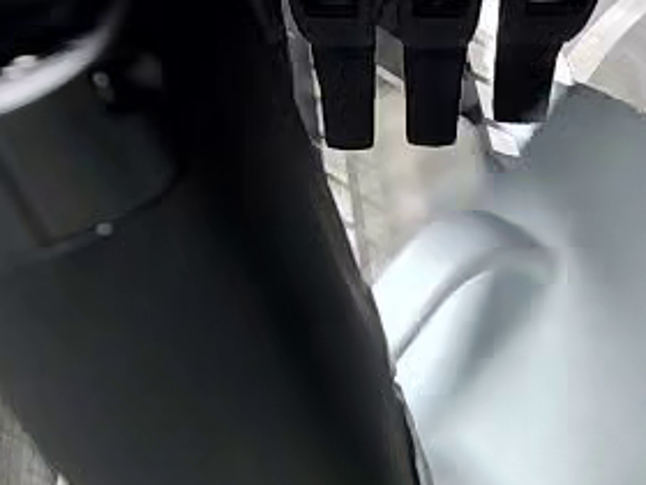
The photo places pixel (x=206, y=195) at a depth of 5.4 cm.
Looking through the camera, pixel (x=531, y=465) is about 15.1 cm away.
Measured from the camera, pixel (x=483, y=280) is 15.1 cm away.
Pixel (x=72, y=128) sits 4.8 cm from the camera.
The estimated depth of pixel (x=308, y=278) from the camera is 6.4 cm.
